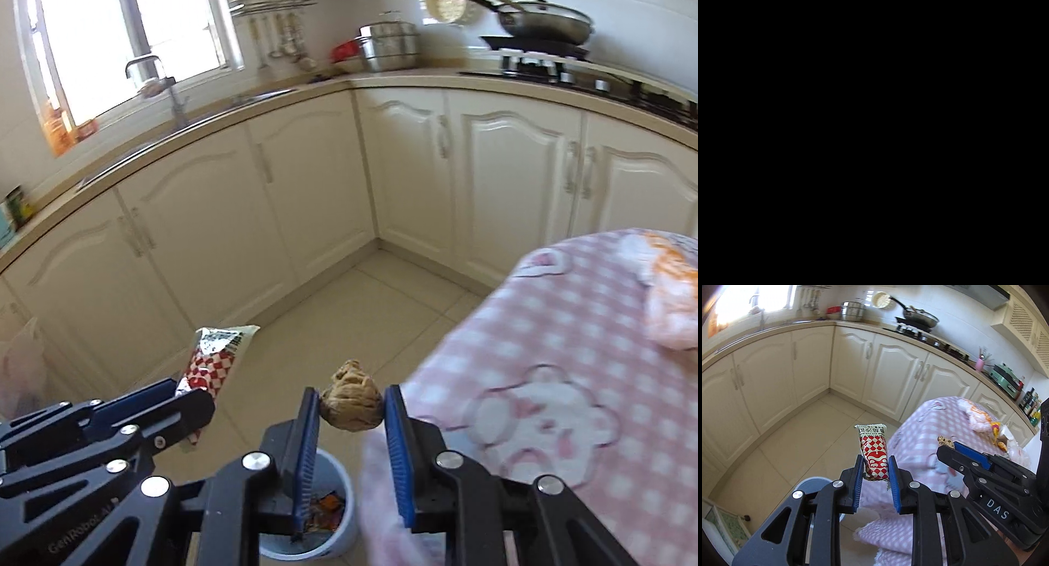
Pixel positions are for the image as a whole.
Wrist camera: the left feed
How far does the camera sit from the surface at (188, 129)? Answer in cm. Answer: 81.7 centimeters
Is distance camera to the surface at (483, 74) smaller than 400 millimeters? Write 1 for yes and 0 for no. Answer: 0
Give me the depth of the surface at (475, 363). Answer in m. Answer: 0.184 meters
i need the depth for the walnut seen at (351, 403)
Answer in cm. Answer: 11.3 centimeters
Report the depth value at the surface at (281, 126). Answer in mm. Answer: 990 millimeters
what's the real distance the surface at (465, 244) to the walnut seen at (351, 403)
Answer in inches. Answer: 43.3 inches
